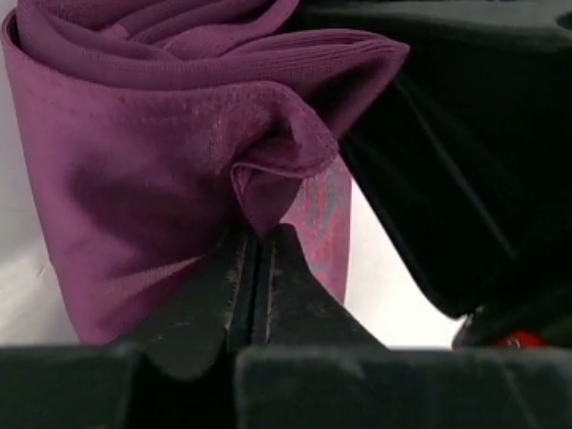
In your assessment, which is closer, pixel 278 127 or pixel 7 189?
pixel 278 127

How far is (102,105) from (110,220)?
0.027m

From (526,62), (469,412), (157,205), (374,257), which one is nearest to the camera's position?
(469,412)

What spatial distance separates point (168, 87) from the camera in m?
0.109

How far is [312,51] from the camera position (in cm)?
11.3

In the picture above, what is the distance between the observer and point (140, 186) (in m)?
0.119

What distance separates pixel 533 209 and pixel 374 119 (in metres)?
0.037

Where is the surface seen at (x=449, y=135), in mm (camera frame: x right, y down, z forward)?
(31, -15, 117)

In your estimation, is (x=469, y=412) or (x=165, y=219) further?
(x=165, y=219)

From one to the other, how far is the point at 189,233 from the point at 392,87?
0.051m

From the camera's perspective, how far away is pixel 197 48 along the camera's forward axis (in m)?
0.116

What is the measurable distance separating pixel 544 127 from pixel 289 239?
2.10 inches

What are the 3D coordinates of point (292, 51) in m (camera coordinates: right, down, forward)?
(0.001, -0.030, 0.113)

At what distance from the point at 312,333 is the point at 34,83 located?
0.066 m

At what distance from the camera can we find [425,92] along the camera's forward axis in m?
0.119

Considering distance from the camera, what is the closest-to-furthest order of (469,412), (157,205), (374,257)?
(469,412), (157,205), (374,257)

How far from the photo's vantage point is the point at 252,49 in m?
0.115

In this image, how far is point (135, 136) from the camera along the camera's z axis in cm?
11.1

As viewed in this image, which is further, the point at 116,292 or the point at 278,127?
the point at 116,292

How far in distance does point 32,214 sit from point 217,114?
61mm

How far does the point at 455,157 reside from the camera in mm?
117

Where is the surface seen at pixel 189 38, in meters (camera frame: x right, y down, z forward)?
(-0.019, -0.034, 0.117)

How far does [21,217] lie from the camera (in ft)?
0.466
